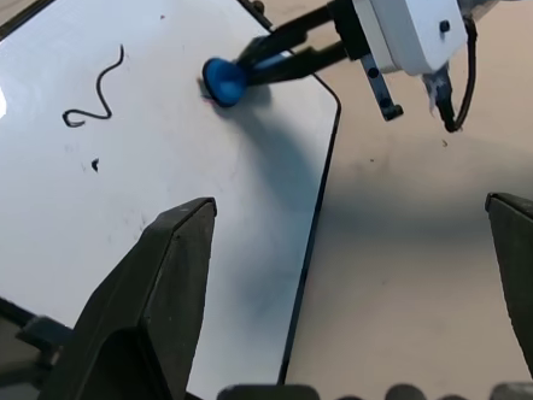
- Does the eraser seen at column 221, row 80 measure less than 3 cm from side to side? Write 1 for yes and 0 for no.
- 1
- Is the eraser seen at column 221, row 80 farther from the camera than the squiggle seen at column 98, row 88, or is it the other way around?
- The eraser.
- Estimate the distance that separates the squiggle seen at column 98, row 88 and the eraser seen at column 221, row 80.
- About 37 mm.
